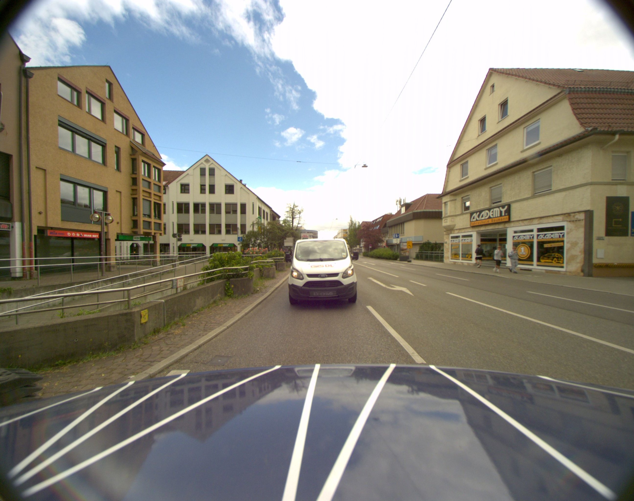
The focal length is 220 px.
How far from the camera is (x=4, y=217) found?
36.0 feet

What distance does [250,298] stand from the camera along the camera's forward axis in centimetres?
773

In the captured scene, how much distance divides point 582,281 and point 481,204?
9.37 meters

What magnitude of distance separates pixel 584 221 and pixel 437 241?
26604mm

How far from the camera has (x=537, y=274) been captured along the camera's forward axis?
1360 centimetres

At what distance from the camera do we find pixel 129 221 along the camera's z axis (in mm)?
18283

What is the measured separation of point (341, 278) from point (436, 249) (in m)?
31.6

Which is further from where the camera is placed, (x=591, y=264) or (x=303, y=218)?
(x=303, y=218)

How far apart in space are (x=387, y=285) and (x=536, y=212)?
11863 millimetres

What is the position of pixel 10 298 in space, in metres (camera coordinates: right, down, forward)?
(-12.19, 1.79, 8.83)

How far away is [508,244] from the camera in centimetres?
1585

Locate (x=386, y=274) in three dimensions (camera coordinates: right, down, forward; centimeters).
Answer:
(433, 137, 1410)

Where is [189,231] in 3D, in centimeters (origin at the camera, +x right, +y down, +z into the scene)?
(-2104, -346, 3631)

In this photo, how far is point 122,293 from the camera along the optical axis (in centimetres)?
1088

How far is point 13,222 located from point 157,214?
31.3 ft

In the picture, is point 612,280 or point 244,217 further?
point 244,217

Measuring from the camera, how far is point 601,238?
11154 mm

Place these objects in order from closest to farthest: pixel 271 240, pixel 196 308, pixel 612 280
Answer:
pixel 196 308
pixel 612 280
pixel 271 240

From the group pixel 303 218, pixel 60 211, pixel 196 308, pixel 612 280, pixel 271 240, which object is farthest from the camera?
pixel 303 218

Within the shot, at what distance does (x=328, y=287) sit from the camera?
6217mm

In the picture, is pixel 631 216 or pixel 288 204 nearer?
pixel 631 216

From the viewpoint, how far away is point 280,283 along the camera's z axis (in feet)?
36.3

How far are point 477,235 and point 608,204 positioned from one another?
801cm
